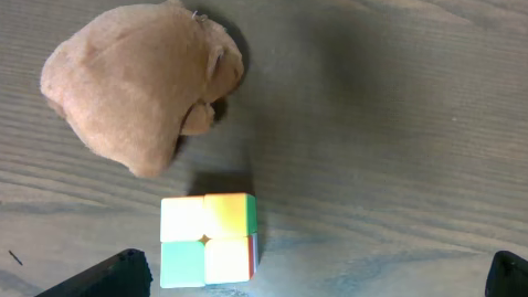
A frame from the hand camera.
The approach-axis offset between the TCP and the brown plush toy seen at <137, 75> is 11.2 cm.
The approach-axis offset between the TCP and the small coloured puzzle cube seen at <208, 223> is 9.1 cm.
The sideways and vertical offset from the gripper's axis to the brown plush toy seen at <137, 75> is 9.1 cm left and 2.2 cm up.
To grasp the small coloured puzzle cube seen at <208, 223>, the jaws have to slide left.
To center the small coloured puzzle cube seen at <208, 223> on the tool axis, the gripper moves 5.9 cm left and 5.8 cm down.
